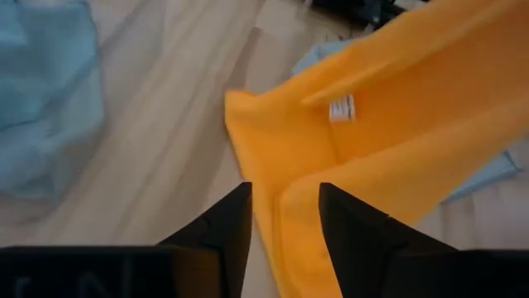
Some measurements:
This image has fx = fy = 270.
In this photo, the way the orange cloth at (x=434, y=74) must go, left or right, to reach the white tag is left.
On the horizontal axis of the image, the light blue towel at (x=52, y=115) is positioned relative to the gripper on the left.
best vertical move in the frame to get closer to the orange cloth at (x=434, y=74): up
